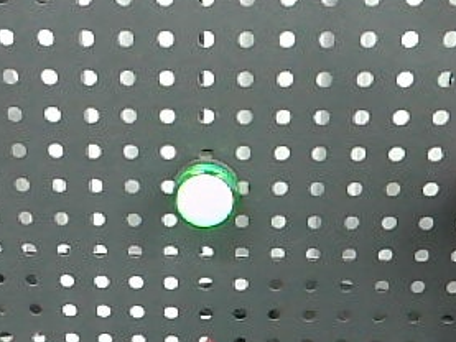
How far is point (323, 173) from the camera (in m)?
0.339
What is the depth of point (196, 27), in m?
0.316
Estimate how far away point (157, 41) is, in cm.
31.9
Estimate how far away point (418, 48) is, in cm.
31.7
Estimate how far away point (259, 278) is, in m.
0.363
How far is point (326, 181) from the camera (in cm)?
34.0
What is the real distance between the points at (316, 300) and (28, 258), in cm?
13.1
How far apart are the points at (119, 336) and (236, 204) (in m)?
0.087
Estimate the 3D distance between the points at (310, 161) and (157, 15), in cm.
8.6
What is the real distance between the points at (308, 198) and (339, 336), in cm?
7.1
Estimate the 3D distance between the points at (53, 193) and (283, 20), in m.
0.121
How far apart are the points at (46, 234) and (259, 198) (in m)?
0.095
